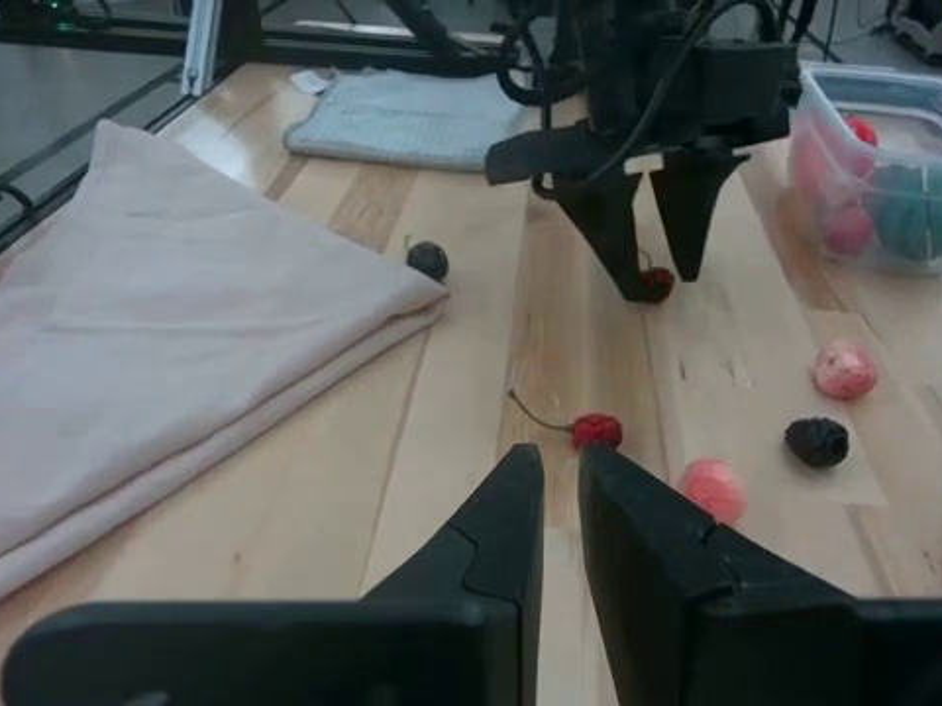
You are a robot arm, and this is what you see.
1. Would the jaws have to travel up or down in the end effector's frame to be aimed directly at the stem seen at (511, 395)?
down
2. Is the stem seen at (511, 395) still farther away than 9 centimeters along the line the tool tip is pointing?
yes
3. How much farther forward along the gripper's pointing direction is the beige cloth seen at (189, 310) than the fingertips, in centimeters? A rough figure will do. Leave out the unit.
23
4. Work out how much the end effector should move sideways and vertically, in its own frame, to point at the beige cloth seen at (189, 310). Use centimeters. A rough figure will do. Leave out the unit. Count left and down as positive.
18, 4
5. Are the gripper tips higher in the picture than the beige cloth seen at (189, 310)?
no
